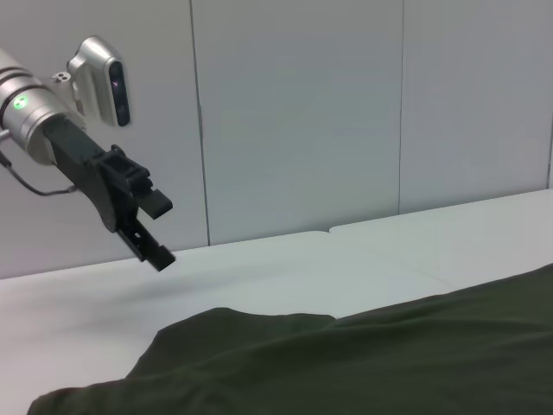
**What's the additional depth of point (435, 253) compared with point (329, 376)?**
33.8 cm.

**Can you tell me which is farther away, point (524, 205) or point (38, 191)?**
Point (524, 205).

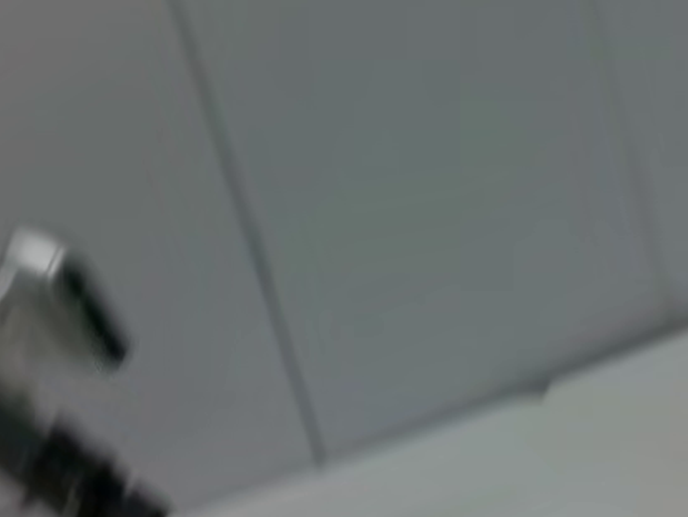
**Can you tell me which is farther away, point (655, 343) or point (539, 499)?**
Point (655, 343).

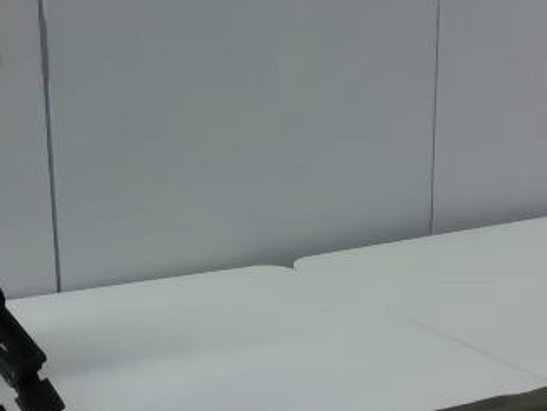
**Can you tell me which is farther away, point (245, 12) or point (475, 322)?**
Point (245, 12).

